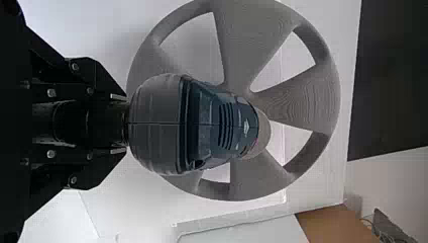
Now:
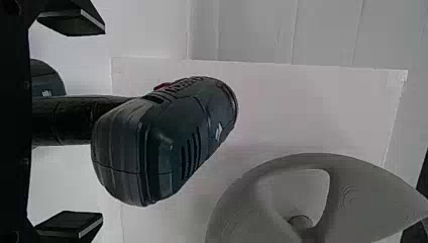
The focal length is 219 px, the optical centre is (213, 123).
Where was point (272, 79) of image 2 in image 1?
out of view
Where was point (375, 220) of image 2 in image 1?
[257, 40]
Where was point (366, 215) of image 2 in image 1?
[249, 37]
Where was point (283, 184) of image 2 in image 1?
[197, 61]
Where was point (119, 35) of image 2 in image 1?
out of view
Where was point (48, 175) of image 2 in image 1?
out of view
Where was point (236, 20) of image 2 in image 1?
out of view
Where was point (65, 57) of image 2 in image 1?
out of view
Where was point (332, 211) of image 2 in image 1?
[222, 44]
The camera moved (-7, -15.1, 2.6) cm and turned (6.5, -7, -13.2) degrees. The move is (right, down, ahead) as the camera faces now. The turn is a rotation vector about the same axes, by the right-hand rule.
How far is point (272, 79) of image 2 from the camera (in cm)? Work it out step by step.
Match in image 1: out of view, so can't triangulate
Depth by eye ≈ 29.8 cm
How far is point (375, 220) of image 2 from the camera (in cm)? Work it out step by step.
Match in image 1: (257, 40)
Lens distortion: small
Corrected for the turn = (257, 40) rotated by (-6.5, 7, 13.2) degrees = (299, 80)
Parallax in y = 80 − 220 = -140 px
Pixels from centre = 80 − 123 = -43 px
Depth = (focal length × move down − pixels from centre × move ahead) ÷ parallax = (219 × (-15.1) − (-43) × 2.6) ÷ (-140) = (-3306.9 − (-111.8)) ÷ (-140) = -3195.1 ÷ (-140) = 22.8 cm
